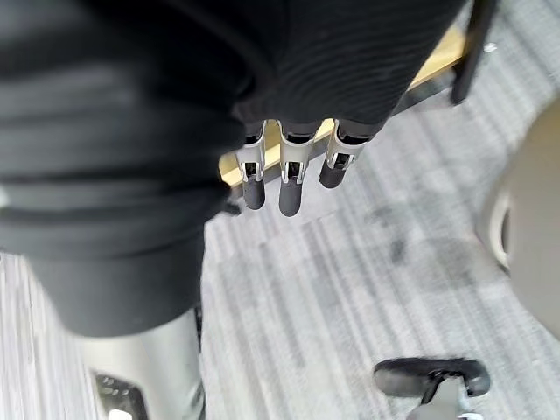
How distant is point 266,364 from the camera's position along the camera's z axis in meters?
0.640

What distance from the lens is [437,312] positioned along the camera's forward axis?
51.0 cm

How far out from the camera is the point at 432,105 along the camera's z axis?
1.815 ft

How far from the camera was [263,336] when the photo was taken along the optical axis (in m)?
0.651

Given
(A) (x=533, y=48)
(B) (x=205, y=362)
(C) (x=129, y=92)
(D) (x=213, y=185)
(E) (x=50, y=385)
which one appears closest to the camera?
(C) (x=129, y=92)

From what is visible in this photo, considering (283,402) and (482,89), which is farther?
(283,402)

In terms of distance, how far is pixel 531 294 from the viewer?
0.203 meters

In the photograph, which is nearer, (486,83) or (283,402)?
(486,83)

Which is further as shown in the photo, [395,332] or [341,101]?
[395,332]

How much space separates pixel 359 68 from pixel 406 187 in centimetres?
55.7

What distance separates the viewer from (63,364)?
0.972 metres

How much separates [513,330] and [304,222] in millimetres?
437

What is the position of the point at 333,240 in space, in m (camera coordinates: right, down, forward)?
(0.142, 0.044, 0.607)

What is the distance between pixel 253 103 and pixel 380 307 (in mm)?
572

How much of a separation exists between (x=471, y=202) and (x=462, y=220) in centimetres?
3.9

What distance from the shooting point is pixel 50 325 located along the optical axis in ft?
3.404

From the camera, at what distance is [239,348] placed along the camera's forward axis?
2.219ft

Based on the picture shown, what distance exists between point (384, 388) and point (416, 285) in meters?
0.213

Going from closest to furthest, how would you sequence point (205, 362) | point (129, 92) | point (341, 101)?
point (129, 92) → point (341, 101) → point (205, 362)

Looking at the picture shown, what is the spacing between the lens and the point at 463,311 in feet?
1.621

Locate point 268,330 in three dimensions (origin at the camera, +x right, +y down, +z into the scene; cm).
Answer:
(-0.9, 26.9, 64.9)

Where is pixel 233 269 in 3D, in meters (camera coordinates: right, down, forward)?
(-0.105, 0.130, 0.712)

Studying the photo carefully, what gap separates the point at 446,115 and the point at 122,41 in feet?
2.157
